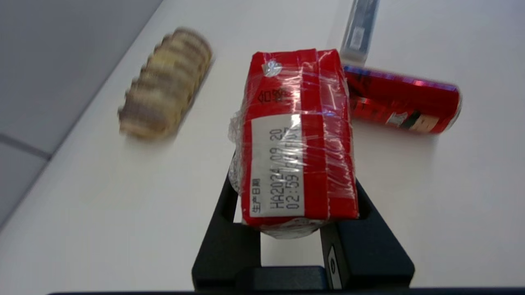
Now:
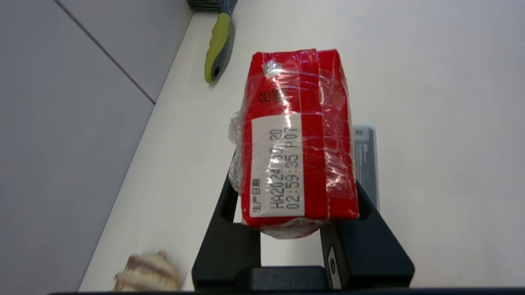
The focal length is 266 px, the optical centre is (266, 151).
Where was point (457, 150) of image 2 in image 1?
[437, 18]
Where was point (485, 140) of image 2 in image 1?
[459, 16]
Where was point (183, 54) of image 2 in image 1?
out of view
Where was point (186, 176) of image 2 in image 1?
out of view
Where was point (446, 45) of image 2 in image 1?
out of view
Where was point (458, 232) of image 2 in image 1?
[422, 65]
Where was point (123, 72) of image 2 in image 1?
out of view
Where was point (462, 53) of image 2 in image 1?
out of view
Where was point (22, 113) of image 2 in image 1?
out of view
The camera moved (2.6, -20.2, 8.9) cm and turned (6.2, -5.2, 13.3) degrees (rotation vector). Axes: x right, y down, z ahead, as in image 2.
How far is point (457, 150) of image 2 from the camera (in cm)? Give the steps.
Match in image 1: (437, 18)
Lens distortion: small
With the camera's turn undone = (437, 18) rotated by (-6.2, 5.2, -13.3) degrees = (429, 8)
Parallax in y = 8 - 150 = -142 px
Pixels from centre = 8 - 151 = -143 px
Depth = (focal length * move down - pixels from centre * move ahead) / parallax = (266 * (-20.2) - (-143) * 8.9) / (-142) = (-5373.2 - (-1272.7)) / (-142) = -4100.5 / (-142) = 28.9 cm
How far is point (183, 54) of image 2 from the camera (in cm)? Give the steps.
Match in image 1: out of view, so can't triangulate
Estimated depth ~ 42.9 cm
